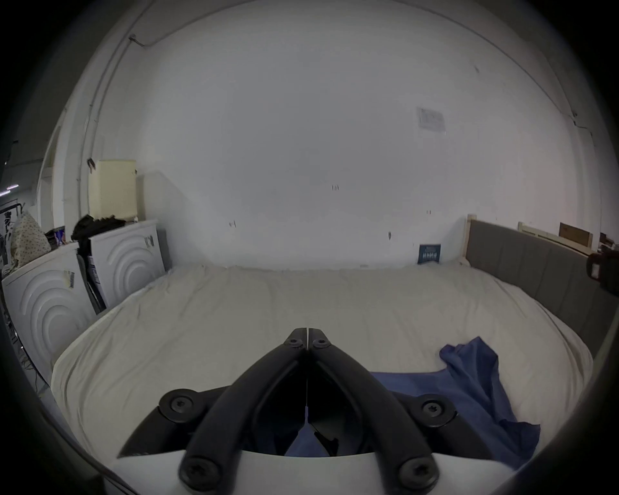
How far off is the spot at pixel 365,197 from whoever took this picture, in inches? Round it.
In camera coordinates, the spot at pixel 365,197 has a depth of 39 in.
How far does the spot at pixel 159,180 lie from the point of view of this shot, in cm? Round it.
Relative to the camera, the spot at pixel 159,180 sits at a depth of 92 cm.
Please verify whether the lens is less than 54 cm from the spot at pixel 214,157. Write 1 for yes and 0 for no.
0
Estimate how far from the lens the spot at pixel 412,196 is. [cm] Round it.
From the viewpoint of this photo, the spot at pixel 412,196 is 100 cm away.
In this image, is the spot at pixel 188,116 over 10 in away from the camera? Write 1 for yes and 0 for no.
1
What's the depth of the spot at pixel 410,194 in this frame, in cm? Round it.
In camera coordinates, the spot at pixel 410,194 has a depth of 100 cm.
